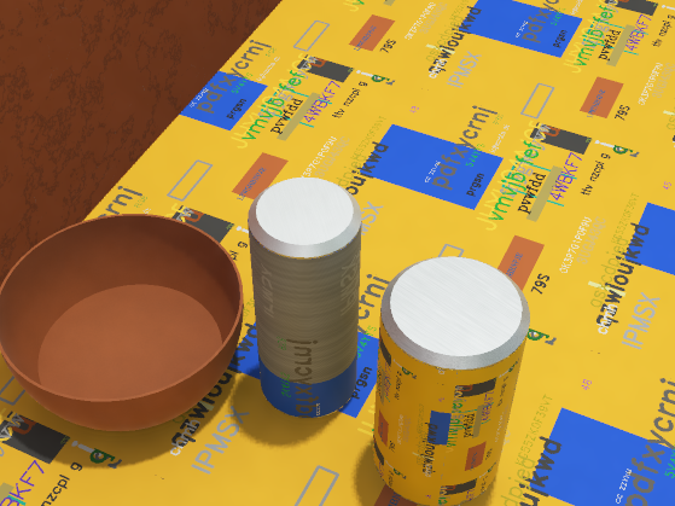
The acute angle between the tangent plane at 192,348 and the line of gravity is 90°.
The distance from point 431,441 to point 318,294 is 8.6 cm.
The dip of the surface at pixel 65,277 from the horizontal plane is 69°.
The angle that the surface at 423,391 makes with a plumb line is 0°.
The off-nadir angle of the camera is 44°.
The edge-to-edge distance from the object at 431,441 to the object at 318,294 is 2.3 cm.
